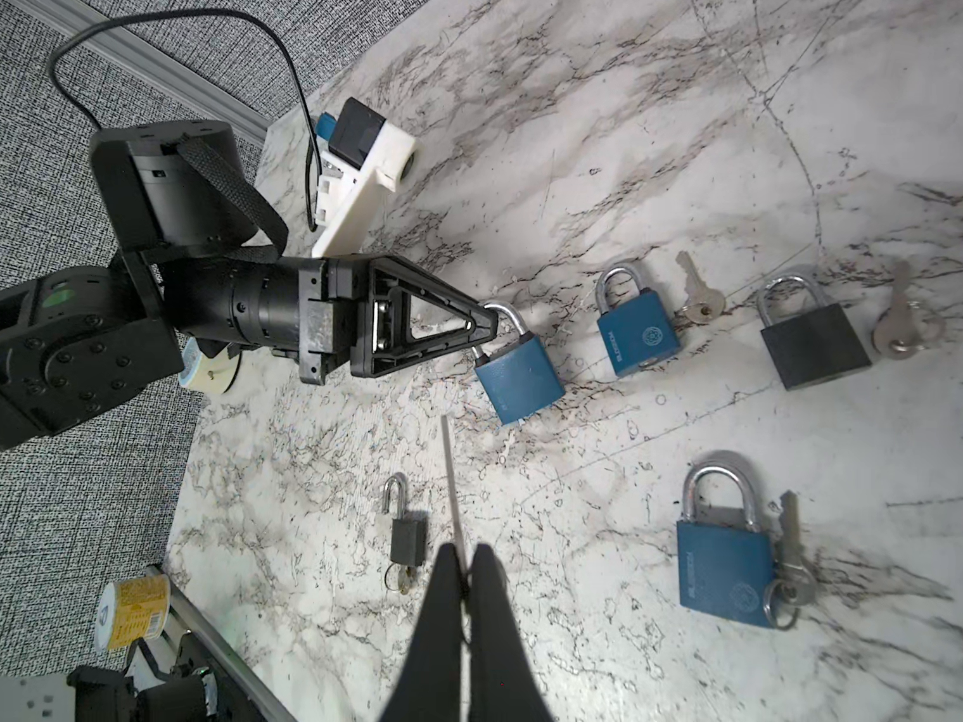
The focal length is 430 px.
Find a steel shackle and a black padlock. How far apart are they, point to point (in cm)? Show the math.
Steel shackle: at (707, 470), depth: about 20.5 cm
Black padlock: at (813, 343), depth: about 18.8 cm
Offset in the image plane: about 6.9 cm
Depth offset = 20.5 - 18.8 = 1.7 cm
Distance = sqrt(offset in the image plane^2 + depth offset^2) = sqrt(6.9^2 + 1.7^2) = 7.1 cm
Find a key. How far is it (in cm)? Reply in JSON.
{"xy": [702, 308], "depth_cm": 22.9}
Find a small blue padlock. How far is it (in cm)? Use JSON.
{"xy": [635, 327], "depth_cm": 23.8}
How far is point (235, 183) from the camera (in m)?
0.234
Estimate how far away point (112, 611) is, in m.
0.538
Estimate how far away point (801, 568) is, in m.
0.179
